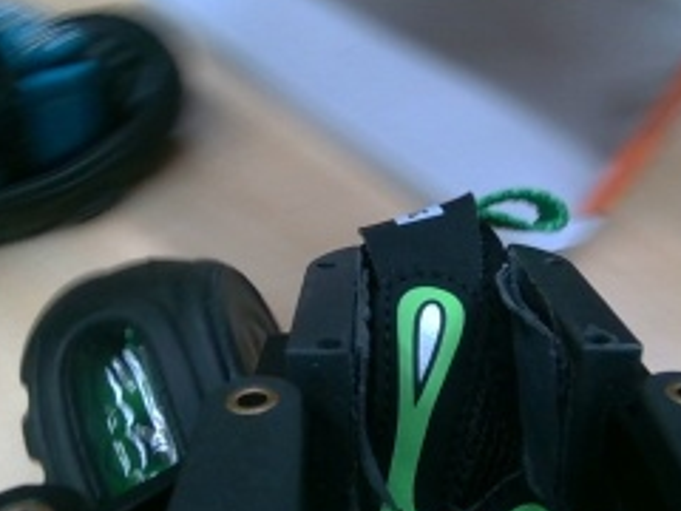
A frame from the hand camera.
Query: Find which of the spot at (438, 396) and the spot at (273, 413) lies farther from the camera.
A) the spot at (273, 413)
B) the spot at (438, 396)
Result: B
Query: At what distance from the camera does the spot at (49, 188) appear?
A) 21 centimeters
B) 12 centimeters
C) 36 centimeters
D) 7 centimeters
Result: A
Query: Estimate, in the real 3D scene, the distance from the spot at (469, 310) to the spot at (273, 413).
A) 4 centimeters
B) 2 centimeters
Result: A
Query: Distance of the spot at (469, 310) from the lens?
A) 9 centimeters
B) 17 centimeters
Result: A
